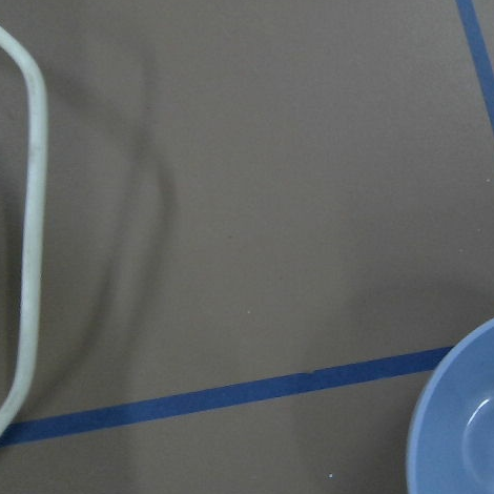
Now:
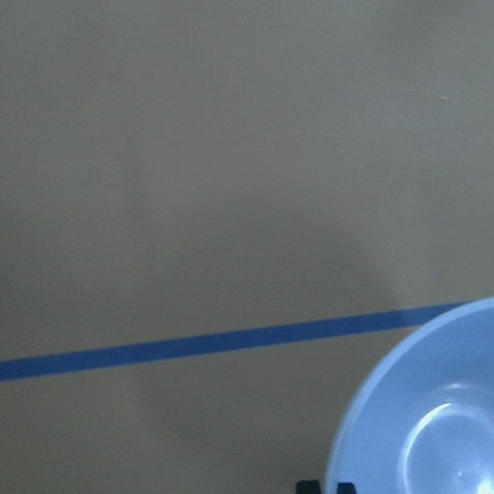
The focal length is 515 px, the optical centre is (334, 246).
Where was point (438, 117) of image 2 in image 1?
out of view
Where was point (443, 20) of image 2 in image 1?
out of view
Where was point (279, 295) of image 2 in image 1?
out of view
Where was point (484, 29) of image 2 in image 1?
out of view
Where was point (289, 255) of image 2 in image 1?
out of view
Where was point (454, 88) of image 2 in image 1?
out of view
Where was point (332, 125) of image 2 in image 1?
out of view
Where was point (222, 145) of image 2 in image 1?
out of view
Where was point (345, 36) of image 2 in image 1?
out of view
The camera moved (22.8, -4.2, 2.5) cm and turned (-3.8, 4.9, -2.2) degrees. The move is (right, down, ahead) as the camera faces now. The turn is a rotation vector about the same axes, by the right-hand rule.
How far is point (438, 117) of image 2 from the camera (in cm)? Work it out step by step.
In image 1: out of view, so can't triangulate
Estimated depth ≈ 32.2 cm
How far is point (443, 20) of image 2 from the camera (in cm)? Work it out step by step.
In image 1: out of view, so can't triangulate
Estimated depth ≈ 33.6 cm
